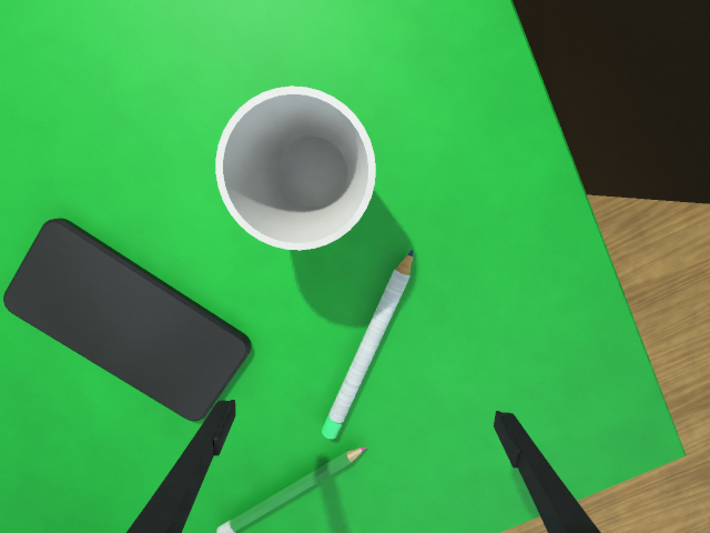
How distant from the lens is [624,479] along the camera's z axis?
0.301 meters

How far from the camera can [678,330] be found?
3.930 ft

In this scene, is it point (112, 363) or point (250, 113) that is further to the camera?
point (112, 363)

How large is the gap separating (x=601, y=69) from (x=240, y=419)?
0.828 m

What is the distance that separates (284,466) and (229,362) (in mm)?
86

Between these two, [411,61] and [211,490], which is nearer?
[411,61]

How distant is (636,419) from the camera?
0.958 ft

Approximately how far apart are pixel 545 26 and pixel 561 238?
79.9cm

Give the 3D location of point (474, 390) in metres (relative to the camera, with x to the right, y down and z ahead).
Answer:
(0.078, 0.081, 0.287)

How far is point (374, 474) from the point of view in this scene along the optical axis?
0.983 feet

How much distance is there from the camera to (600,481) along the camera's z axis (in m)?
0.301

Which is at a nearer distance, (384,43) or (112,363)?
(384,43)

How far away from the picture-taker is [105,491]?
30.2 centimetres

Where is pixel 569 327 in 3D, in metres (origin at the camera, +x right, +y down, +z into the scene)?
(0.137, 0.039, 0.279)

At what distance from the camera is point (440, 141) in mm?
256

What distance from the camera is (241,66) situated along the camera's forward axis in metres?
0.247

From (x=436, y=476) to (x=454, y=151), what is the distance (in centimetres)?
21.6
